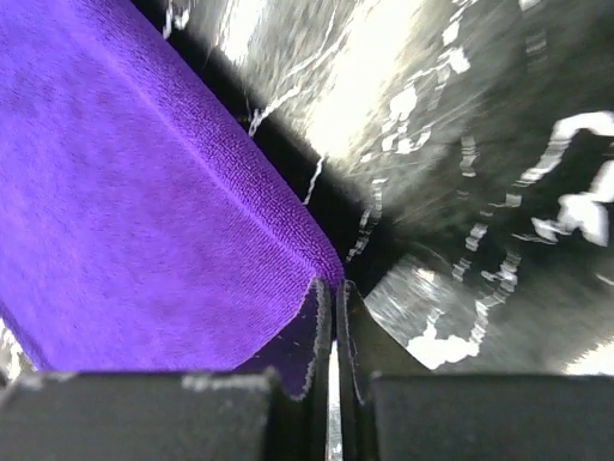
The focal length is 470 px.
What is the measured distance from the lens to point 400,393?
3.3 cm

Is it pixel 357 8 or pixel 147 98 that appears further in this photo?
pixel 147 98

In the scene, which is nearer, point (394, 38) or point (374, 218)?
point (394, 38)

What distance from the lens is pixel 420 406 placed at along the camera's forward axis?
0.032 meters

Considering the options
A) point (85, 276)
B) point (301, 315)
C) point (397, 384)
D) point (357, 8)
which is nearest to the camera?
point (397, 384)

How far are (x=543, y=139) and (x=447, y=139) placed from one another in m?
0.026

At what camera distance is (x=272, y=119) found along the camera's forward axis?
0.162 m

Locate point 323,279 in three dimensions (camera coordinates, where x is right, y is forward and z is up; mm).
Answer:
(5, 144, -15)

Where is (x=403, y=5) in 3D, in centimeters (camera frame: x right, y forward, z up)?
(2.6, 12.4, 6.1)

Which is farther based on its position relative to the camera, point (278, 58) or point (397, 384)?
point (278, 58)

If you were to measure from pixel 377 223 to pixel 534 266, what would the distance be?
0.164ft

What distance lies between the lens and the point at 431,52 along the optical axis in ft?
0.407

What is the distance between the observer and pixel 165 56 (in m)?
0.163

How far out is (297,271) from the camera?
0.536 feet

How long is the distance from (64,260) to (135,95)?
10.8cm

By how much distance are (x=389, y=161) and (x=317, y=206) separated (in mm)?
34

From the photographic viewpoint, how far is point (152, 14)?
6.90 inches

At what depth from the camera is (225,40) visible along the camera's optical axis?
0.528 ft

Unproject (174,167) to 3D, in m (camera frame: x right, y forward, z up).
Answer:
(-0.050, 0.182, 0.024)

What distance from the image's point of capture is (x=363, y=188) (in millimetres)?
152

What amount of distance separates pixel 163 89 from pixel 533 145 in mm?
118

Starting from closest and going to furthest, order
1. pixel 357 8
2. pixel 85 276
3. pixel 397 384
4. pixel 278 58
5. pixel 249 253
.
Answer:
pixel 397 384, pixel 357 8, pixel 278 58, pixel 249 253, pixel 85 276

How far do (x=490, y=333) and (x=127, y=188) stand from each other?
152 millimetres
